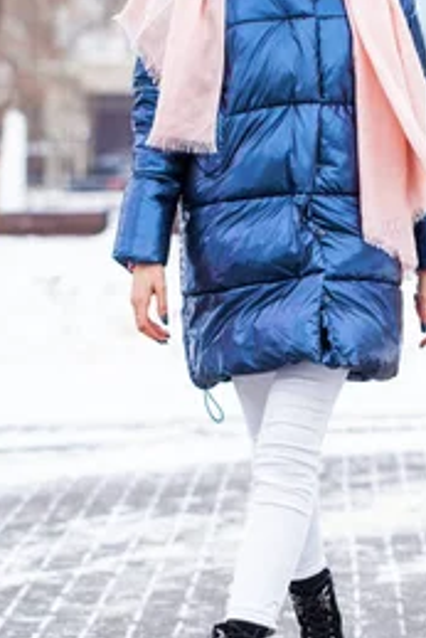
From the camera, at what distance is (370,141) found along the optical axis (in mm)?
4760

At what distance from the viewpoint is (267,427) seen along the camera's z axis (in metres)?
4.82

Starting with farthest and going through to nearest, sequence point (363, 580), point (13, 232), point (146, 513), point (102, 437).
point (13, 232), point (102, 437), point (146, 513), point (363, 580)

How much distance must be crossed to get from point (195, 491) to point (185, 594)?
7.02 feet

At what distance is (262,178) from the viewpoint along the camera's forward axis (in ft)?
15.5

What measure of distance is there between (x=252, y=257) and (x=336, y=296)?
19 centimetres

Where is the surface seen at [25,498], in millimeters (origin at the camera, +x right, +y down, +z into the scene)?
(-685, 658, 8501)

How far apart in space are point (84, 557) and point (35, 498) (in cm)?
132

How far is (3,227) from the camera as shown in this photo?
3704 cm

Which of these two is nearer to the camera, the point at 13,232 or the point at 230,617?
the point at 230,617

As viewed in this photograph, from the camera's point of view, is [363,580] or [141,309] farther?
[363,580]

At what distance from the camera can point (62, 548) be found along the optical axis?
24.2 feet

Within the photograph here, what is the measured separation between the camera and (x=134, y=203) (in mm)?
4789

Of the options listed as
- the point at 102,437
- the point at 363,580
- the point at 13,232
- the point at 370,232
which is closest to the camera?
the point at 370,232

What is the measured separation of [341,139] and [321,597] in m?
1.06

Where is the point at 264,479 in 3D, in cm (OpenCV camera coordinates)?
(11, 33, 479)

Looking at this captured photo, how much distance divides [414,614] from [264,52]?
2.04 metres

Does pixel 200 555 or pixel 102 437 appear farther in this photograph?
pixel 102 437

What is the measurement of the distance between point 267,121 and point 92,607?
210 cm

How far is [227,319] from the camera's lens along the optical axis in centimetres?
473

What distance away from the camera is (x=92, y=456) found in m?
9.77

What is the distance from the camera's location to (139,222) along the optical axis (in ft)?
15.7

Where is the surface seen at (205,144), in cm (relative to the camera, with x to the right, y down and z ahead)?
(-2, -36, 472)
